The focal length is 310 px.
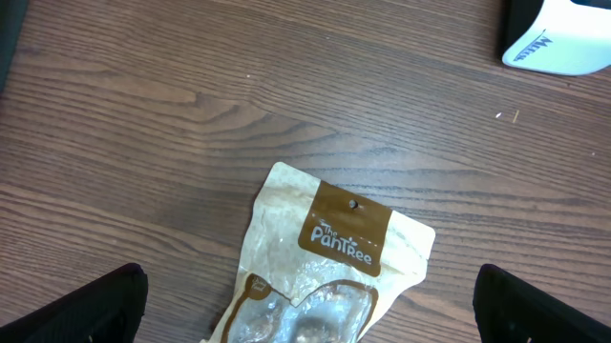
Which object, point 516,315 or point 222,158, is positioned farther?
point 222,158

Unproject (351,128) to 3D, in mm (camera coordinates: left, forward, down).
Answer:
(-41, 286, -41)

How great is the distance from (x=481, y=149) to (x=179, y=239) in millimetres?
289

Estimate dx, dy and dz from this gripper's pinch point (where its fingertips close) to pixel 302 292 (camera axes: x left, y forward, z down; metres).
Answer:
(0.003, 0.168, 0.068)

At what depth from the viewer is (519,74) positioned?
0.968ft

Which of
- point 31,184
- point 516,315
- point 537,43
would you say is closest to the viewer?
point 516,315

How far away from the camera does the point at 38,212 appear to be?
0.893 ft

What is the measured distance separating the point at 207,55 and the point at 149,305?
0.758ft

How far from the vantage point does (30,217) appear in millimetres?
272

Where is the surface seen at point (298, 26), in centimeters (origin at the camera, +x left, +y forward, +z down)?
(0.8, 29.2, -13.9)

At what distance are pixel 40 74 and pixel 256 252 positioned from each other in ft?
0.839

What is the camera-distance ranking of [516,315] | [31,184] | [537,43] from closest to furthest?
[516,315] < [537,43] < [31,184]

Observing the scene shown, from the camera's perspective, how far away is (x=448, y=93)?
292 mm

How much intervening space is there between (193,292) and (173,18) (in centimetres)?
25.3

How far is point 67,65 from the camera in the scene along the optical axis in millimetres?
282

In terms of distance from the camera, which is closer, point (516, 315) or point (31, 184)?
point (516, 315)

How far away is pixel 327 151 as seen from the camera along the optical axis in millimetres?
284

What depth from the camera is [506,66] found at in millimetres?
295

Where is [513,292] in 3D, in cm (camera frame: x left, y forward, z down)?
(-5.0, 7.4, 2.9)

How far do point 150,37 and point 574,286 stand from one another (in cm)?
45.5

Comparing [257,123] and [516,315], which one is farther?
[257,123]

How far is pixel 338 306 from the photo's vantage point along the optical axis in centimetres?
25.6

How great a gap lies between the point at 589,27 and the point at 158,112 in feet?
1.179

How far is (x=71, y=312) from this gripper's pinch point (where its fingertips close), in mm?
58

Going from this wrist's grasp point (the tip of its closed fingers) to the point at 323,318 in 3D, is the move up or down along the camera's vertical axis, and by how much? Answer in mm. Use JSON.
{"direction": "down", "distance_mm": 87}

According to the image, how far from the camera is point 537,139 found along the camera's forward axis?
29.1cm

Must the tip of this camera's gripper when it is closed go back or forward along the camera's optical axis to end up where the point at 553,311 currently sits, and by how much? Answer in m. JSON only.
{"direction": "back", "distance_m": 0.029}
